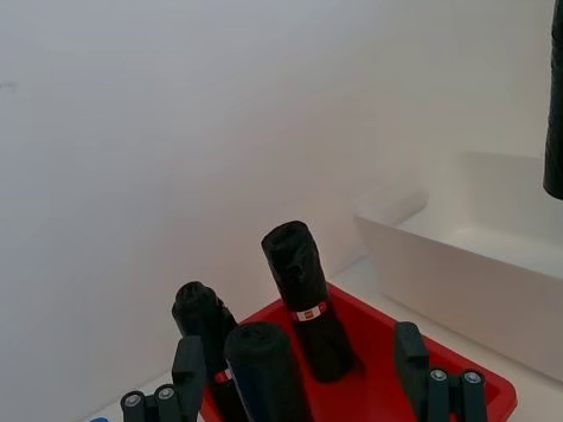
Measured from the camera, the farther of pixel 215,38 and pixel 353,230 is pixel 353,230.
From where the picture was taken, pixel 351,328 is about forty-seven centimetres away.
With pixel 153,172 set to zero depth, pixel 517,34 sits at twenty-three centimetres.
